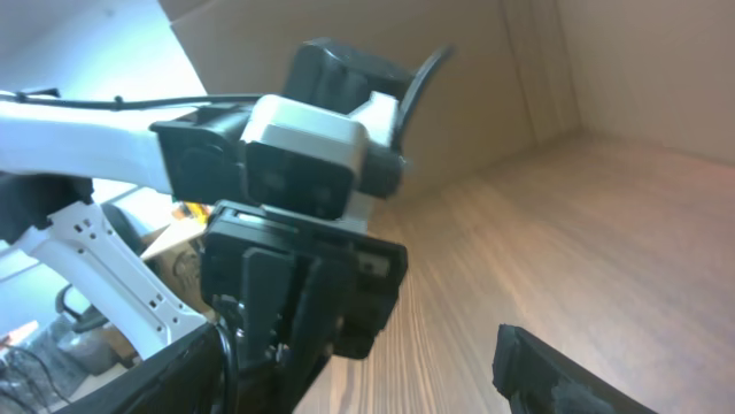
depth of the spot at pixel (404,105) = 210 mm.
true distance the spot at pixel (38,32) to the spot at pixel (108,174) = 2182 mm.
closer one (the spot at pixel (108,174), the spot at pixel (387,247)) = The spot at pixel (387,247).
